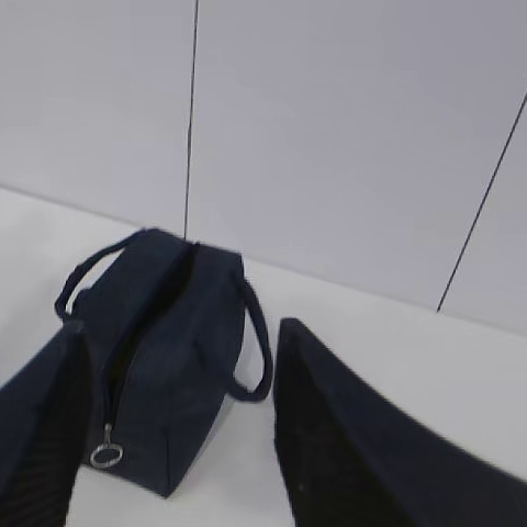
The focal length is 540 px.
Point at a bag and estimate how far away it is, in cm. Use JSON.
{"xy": [164, 313], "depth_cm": 48.0}
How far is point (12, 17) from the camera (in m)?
0.836
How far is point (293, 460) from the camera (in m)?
0.106
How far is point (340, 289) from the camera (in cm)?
79.3
